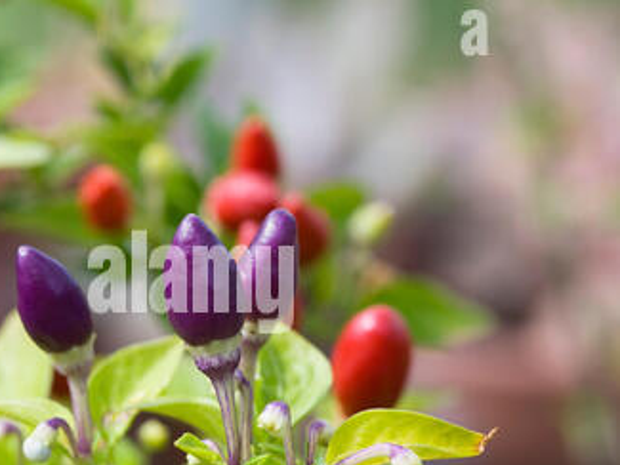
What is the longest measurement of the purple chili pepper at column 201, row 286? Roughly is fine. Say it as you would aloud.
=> two centimetres
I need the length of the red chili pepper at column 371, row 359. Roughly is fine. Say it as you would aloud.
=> two centimetres
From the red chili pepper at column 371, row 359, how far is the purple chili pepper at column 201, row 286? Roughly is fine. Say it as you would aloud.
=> five centimetres
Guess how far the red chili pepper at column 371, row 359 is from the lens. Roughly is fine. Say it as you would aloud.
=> thirty centimetres
